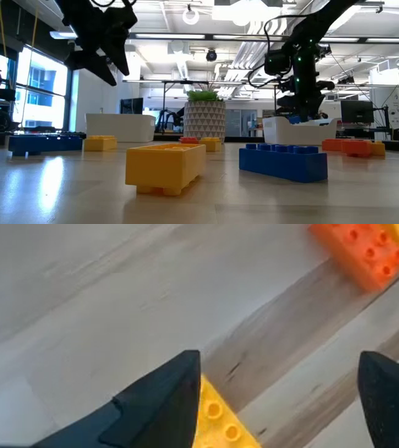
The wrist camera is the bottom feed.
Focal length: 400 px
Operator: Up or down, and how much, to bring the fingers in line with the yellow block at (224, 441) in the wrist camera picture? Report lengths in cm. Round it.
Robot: down: 9 cm
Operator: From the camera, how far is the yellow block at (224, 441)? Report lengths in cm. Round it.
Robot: roughly 21 cm
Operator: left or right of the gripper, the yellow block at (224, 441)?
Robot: left
